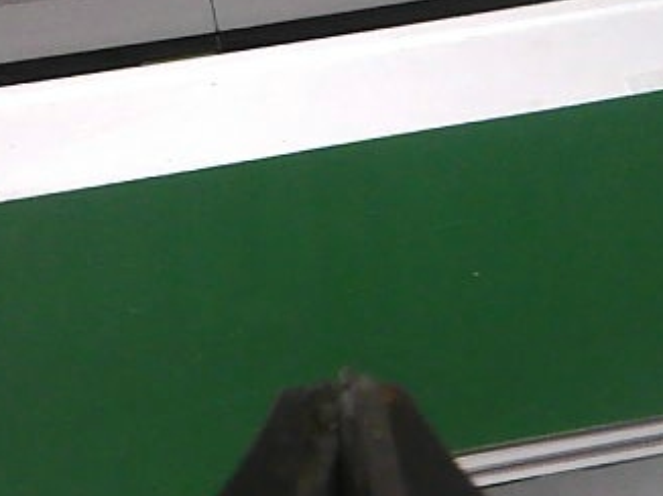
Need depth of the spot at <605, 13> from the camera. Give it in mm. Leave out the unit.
567
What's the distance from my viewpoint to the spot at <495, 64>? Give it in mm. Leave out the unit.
546
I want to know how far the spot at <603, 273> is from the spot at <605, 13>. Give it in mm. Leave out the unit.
261
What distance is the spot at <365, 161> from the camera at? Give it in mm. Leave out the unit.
404
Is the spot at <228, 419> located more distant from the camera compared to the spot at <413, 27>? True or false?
False.
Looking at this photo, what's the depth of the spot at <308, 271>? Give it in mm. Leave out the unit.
368
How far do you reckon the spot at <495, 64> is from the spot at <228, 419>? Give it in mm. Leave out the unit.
296
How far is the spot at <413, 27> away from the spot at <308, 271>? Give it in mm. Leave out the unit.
253
